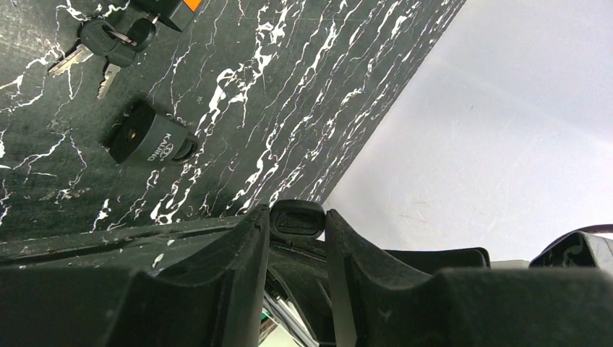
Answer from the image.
**Does a 2.5 cm opening suffice to grasp the black padlock at <154, 142> across its width?**
No

**Between the black padlock at <154, 142> and the grey key at <111, 70>, which is further from where the shot was taken?**
The black padlock

